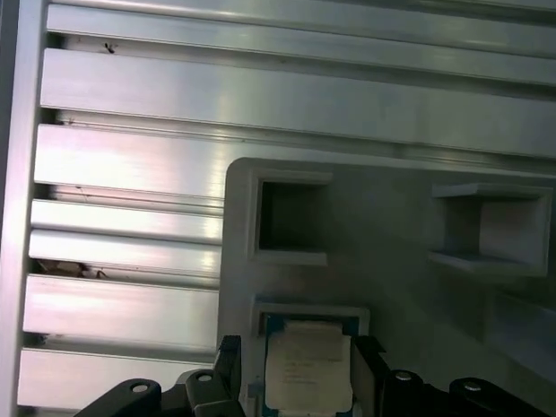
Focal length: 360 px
> If you measured straight from the point at (91,217) to the point at (194,403) with a ruler, what would you get in millimeters?
129 mm
> ok so the point at (124,213) and the point at (194,403), which one is further away from the camera in this shot
the point at (124,213)
> Judge whether the point at (91,217) lies more than 400 mm away from the camera. Yes or no?
no
> What distance separates the point at (408,96) from the camera in millimeters?
190 mm
> Estimate the real-world distance between the point at (321,221) and the point at (408,96). I need it in millimeters.
82 mm
> Give the depth of the point at (321,221) relative to the camera. I need it in millimeters.
182 mm
